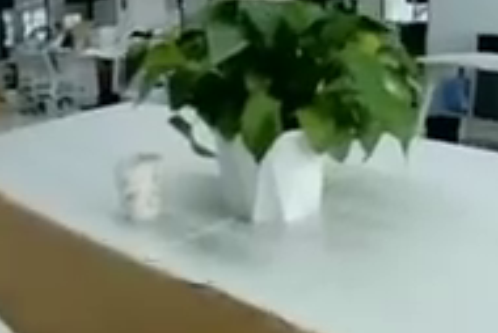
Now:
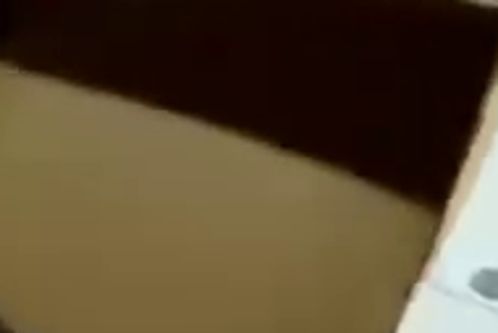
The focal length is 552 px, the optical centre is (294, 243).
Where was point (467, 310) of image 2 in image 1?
out of view
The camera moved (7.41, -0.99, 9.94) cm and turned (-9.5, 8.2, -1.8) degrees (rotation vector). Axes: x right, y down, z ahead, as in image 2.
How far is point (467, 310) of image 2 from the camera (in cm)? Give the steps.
In image 1: out of view, so can't triangulate
Estimated depth ≈ 36.8 cm
